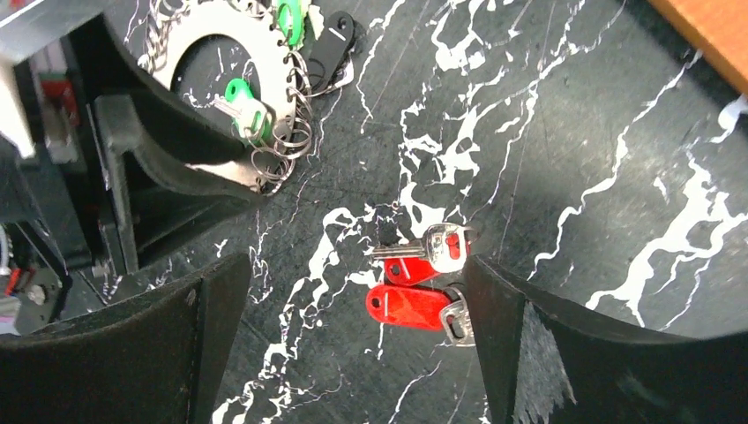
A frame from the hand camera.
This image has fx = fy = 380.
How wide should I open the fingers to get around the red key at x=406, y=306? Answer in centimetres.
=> 2.2 centimetres.
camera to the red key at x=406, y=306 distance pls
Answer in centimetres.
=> 20.8 centimetres.
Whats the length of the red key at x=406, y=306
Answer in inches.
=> 1.6 inches.
